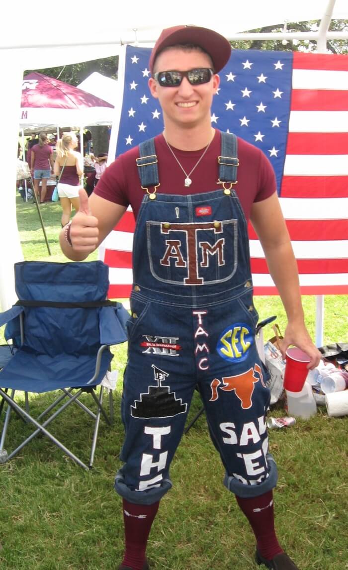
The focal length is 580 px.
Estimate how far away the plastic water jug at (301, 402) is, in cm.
394.1
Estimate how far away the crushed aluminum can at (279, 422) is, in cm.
382.0
